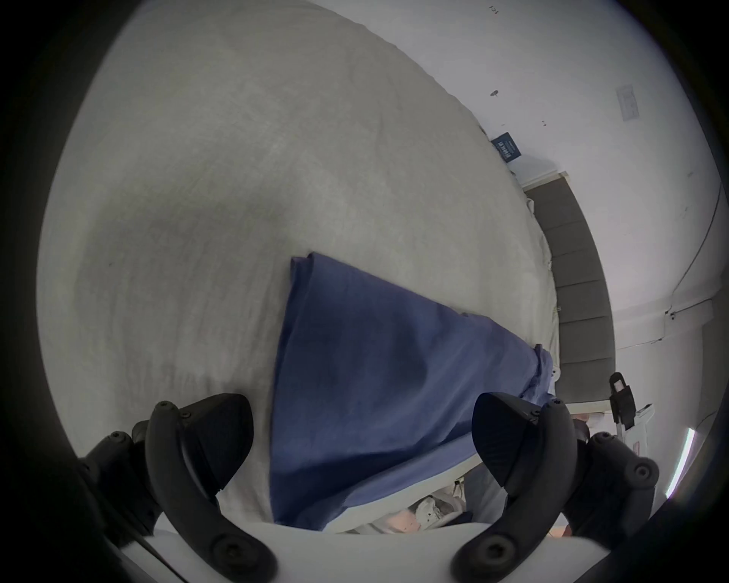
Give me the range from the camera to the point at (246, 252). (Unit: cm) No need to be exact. 9 centimeters
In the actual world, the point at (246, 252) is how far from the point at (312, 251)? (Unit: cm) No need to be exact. 4 centimeters
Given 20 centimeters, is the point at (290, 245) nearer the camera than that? yep
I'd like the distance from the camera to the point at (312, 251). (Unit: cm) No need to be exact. 11 centimeters
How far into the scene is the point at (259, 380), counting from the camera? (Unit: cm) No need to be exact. 9 centimeters
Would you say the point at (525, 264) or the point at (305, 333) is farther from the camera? the point at (525, 264)
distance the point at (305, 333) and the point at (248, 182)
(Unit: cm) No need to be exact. 9 centimeters
